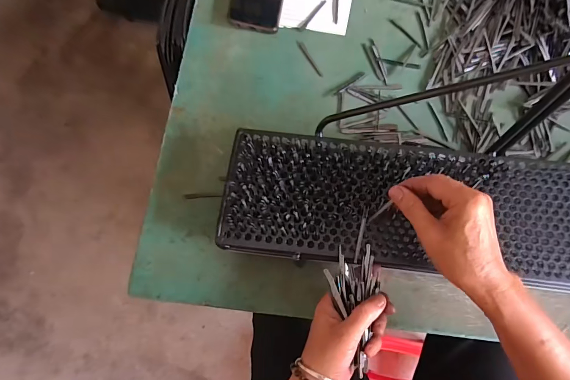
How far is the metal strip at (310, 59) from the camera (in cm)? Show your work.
Edge pixels: (297, 40), (320, 77)
Physical size ≈ 6.4 cm
Apparent size = √((320 − 297)² + (77 − 40)²) = 44 px
Focal length ≈ 340 px
Depth = focal length × physical size ÷ apparent size = 340 × 6.4 ÷ 44 = 49.5 cm
